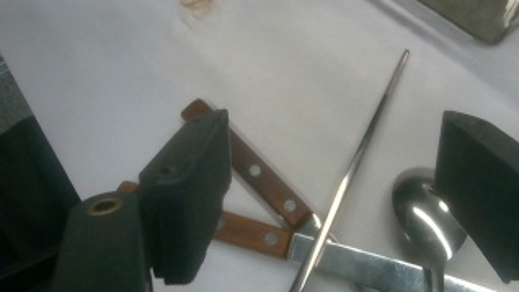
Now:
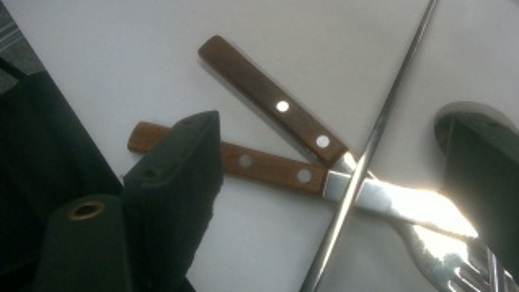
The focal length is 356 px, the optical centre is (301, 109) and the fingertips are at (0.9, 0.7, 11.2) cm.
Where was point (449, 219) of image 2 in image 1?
[402, 283]
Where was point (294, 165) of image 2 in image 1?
[262, 228]
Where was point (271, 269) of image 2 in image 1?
out of view
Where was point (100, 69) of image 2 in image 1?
[88, 126]
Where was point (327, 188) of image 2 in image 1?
[291, 250]
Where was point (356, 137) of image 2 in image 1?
[321, 201]
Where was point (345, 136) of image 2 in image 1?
[311, 199]
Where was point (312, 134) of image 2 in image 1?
[281, 198]
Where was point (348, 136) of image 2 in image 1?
[314, 200]
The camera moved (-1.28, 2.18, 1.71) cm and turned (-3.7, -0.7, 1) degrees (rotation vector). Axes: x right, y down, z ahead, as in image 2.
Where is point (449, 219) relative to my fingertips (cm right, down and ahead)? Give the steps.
Same point in image 1: (402, 283)
Lens distortion: small
Corrected for the turn = (402, 283) rotated by (3.7, 0.7, -1) degrees = (407, 254)
Parallax in x = 407 - 449 = -42 px
Pixels from centre = 407 - 301 = 106 px
Depth = (focal length * move right - pixels from centre * move ahead) / parallax = (356 * (-1.28) - 106 * 1.71) / (-42) = (-455.68 - 181.26) / (-42) = -636.94 / (-42) = 15.2 cm
Right of the camera = (x - centre x) * depth / focal length = (449 - 301) * 15.2 / 356 = 6.3 cm
Down from the camera = (y - centre y) * depth / focal length = (219 - 109) * 15.2 / 356 = 4.7 cm
From the fingertips = (right, down, depth) - fingertips = (6.3, 4.7, 15.2) - (0.9, 0.7, 11.2) = (5.4, 4.0, 4.0) cm
Between the fingers? no
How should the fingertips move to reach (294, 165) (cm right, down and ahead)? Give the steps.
Same point in image 1: (262, 228)
Lens distortion: small
Corrected for the turn = (262, 228) rotated by (3.7, 0.7, -1) degrees = (269, 203)
Parallax in y = 203 - 165 = 38 px
Pixels from centre = 203 - 109 = 94 px
Depth = (focal length * move down - pixels from centre * move ahead) / parallax = (356 * 2.18 - 94 * 1.71) / 38 = (776.08 - 160.74) / 38 = 615.34 / 38 = 16.2 cm
Right of the camera = (x - centre x) * depth / focal length = (294 - 301) * 16.2 / 356 = -0.3 cm
Down from the camera = (y - centre y) * depth / focal length = (165 - 109) * 16.2 / 356 = 2.5 cm
From the fingertips = (right, down, depth) - fingertips = (-0.3, 2.5, 16.2) - (0.9, 0.7, 11.2) = (-1.2, 1.8, 5.0) cm
Between the fingers? no
